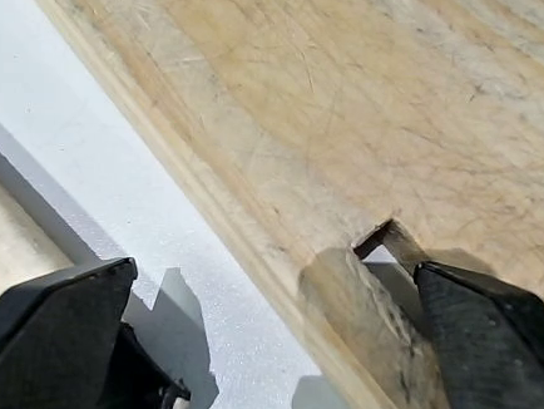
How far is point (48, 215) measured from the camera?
0.412 ft

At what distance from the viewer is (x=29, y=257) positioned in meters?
0.103

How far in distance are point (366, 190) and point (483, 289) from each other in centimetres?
4.1

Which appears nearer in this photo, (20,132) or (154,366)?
(154,366)

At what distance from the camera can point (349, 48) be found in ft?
0.395

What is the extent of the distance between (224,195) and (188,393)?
0.169ft

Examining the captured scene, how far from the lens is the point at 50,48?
6.04 inches

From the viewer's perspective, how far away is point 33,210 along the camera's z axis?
0.414ft

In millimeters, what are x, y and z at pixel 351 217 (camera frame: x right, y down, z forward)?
(20, 3, 96)

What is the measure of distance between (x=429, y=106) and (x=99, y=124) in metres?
0.109

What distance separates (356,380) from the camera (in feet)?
0.261

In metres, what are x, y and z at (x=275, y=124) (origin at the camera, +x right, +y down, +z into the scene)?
(0.001, -0.021, 0.108)

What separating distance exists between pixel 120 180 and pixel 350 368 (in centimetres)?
9.6

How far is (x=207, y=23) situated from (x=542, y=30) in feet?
0.348

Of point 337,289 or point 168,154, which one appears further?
point 168,154

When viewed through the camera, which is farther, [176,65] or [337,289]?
[176,65]

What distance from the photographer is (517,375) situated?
55mm

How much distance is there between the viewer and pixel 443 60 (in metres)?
0.118

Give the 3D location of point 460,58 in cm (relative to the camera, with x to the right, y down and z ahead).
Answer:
(5.7, -4.3, 11.8)

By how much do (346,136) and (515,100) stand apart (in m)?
0.052

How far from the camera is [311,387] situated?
105mm
